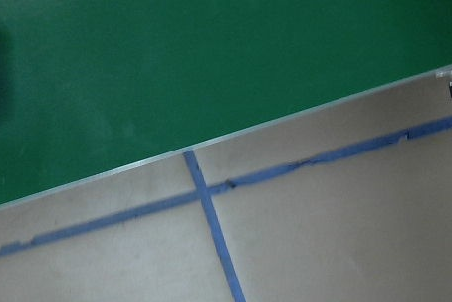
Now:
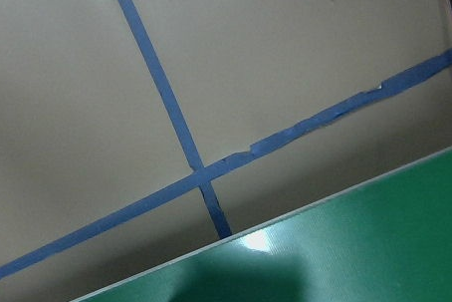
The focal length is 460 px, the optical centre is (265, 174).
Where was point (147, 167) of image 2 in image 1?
out of view
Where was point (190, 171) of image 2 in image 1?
out of view
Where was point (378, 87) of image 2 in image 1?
out of view
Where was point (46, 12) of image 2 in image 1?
out of view
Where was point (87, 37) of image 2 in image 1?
out of view
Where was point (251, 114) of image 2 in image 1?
out of view
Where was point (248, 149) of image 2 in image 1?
out of view
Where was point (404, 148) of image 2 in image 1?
out of view
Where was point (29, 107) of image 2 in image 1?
out of view
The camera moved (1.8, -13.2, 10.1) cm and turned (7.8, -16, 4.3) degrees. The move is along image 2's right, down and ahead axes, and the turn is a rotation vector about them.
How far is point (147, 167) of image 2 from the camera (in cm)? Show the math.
Match in image 1: out of view, so can't triangulate
Estimated depth ≈ 33.3 cm
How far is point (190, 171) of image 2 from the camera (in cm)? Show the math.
Match in image 1: out of view, so can't triangulate
Estimated depth ≈ 31.9 cm
